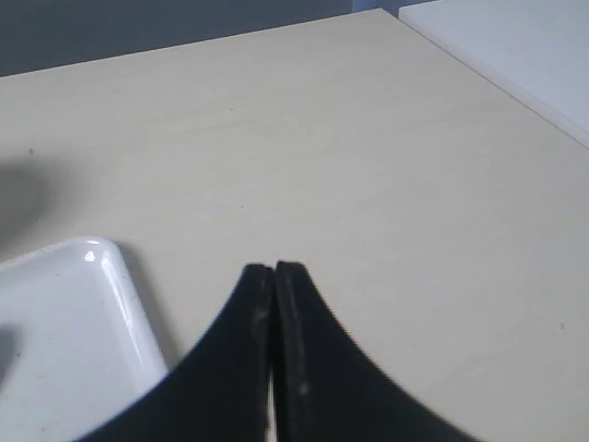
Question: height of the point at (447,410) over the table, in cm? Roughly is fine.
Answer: 0 centimeters

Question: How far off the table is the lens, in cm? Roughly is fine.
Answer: 27 centimeters

